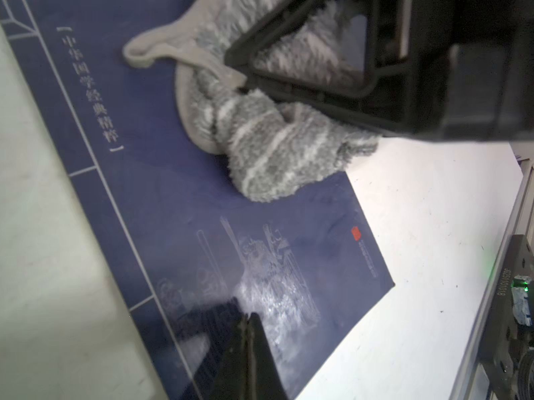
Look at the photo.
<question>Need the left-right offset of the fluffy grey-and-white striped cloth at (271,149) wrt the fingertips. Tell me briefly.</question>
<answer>0.9 cm to the right, approximately.</answer>
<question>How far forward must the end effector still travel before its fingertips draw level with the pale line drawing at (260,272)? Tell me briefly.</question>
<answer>2.2 cm.</answer>
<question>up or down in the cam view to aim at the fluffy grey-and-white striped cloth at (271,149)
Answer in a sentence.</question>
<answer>It has to go up to point at the fluffy grey-and-white striped cloth at (271,149).</answer>
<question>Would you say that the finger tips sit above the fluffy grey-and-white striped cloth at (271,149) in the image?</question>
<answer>No.</answer>
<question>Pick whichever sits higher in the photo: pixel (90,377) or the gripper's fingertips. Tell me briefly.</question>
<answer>In the photo, the gripper's fingertips appear higher than pixel (90,377).</answer>
